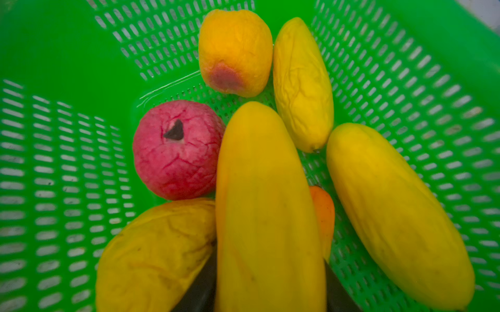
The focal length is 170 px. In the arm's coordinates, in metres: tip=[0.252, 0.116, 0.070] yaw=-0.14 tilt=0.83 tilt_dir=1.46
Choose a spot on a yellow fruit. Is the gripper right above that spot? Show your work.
Yellow fruit: at (265, 194)
Going straight down, the gripper lands at: (262, 250)
Offset right in the picture ≈ 0.003 m
Offset up in the picture ≈ 0.023 m
Picture right, in the arm's axes = (cos(yaw), sin(yaw)) = (cos(-0.14), sin(-0.14)) = (0.990, -0.140)
Picture up, in the arm's axes = (-sin(yaw), cos(yaw)) = (0.140, 0.990)
Move = offset right × picture right + offset up × picture up = 0.003 × (0.990, -0.140) + 0.023 × (0.140, 0.990) = (0.006, 0.022) m
Goal = tip + move = (0.252, 0.116) + (0.006, 0.022) = (0.258, 0.138) m
Length of the move = √(0.006² + 0.022²) = 0.023 m
Lined up (within 0.02 m)? 0.023 ≥ 0.02, so no
